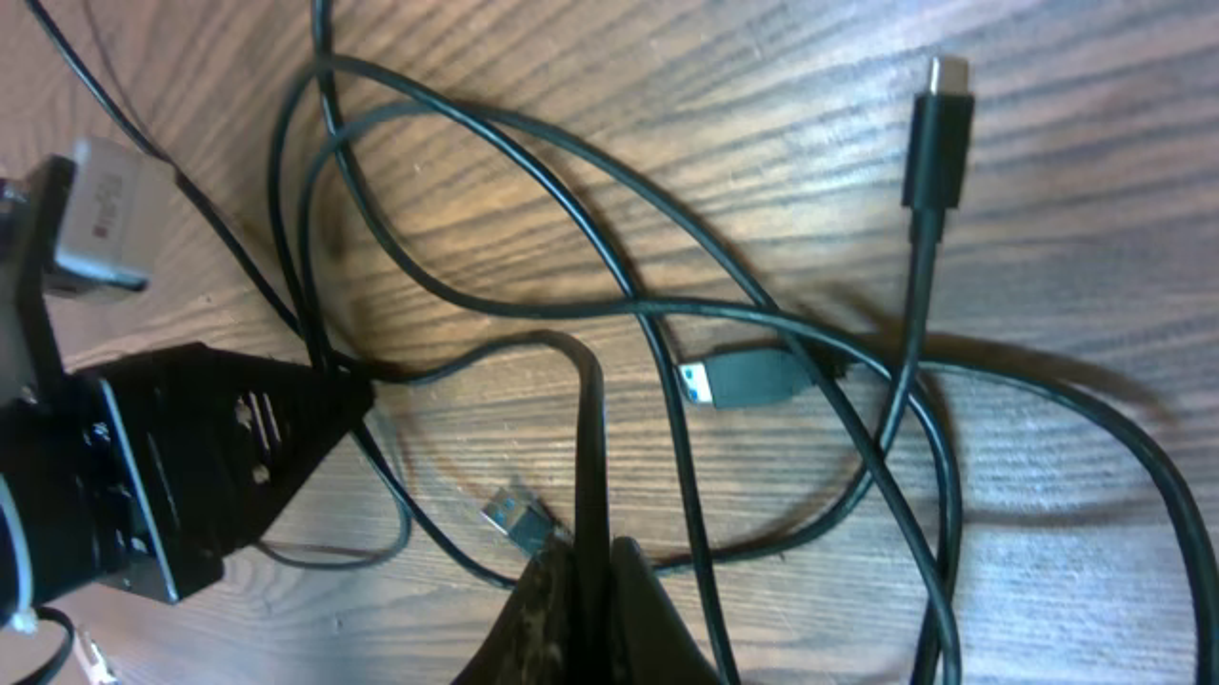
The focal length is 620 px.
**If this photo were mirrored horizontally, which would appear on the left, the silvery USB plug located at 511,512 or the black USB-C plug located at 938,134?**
the black USB-C plug

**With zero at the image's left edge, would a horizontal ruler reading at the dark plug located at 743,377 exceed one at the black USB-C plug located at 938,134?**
no

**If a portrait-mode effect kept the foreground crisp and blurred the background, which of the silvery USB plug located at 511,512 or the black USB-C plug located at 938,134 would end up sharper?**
the black USB-C plug

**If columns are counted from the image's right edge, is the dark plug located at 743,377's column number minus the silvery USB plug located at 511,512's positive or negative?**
negative

